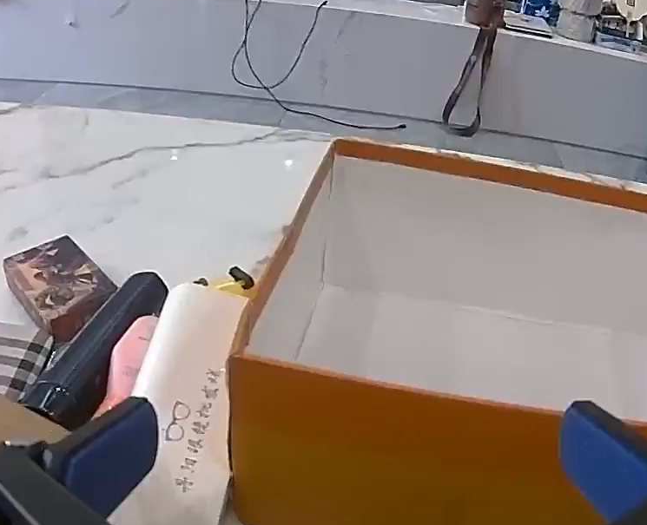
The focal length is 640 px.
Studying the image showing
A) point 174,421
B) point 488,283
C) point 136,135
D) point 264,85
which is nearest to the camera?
point 174,421

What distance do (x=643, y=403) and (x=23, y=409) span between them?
0.371 m

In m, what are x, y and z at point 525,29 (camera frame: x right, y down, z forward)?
(0.578, -0.675, 1.734)

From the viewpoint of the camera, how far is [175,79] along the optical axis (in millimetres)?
1896

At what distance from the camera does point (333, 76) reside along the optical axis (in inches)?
72.10

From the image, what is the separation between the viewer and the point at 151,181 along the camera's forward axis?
1.950 ft

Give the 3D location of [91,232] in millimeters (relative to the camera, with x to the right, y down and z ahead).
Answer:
(-192, -24, 515)

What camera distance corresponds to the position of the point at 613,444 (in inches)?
4.23

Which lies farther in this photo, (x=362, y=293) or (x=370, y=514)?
(x=362, y=293)

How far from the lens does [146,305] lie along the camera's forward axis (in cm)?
39.3

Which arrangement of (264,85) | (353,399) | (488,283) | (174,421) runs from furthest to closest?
1. (264,85)
2. (488,283)
3. (174,421)
4. (353,399)

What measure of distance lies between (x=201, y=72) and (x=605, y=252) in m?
1.662

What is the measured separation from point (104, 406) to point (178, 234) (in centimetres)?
22.2

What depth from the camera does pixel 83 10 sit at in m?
1.813

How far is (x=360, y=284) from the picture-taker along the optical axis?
0.462 meters

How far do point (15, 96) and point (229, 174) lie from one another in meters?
1.583

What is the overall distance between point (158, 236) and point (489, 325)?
26.7 cm

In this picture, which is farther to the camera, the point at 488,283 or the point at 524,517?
the point at 488,283

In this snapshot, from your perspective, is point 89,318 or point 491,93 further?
point 491,93

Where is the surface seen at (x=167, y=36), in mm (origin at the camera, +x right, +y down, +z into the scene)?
(-471, -668, 1824)

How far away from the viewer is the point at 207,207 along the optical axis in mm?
562

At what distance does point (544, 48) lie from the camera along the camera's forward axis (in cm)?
169.5

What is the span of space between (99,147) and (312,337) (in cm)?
35.6
